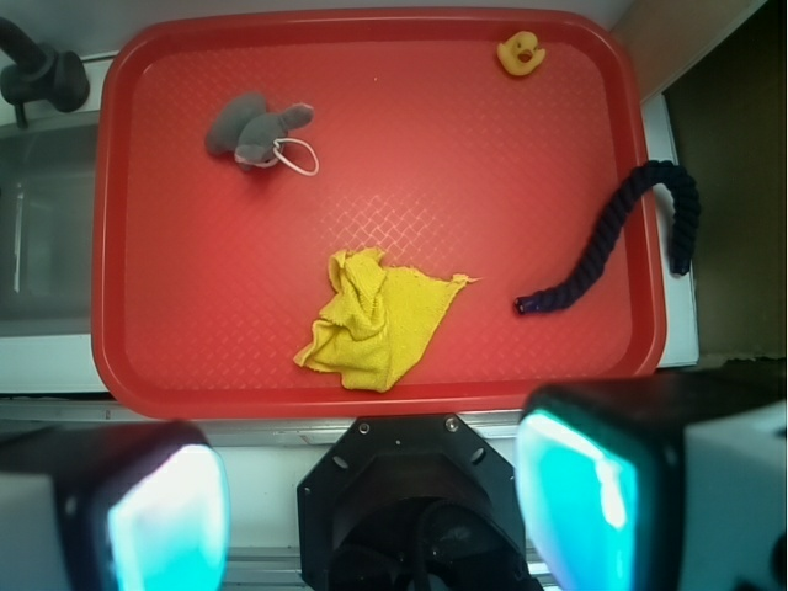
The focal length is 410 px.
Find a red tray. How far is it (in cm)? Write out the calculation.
Pixel: (371, 394)
Endpoints: (95, 218), (654, 209)
Size in the image = √((654 - 95)² + (218 - 209)²) = 559 px
Physical size ≈ 41.1 cm
Distance from the camera = focal length · physical size / size in the image = 410 · 41.1 / 559 = 30.1 cm
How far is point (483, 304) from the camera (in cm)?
29.8
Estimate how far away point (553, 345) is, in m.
0.298
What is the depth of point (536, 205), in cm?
30.4
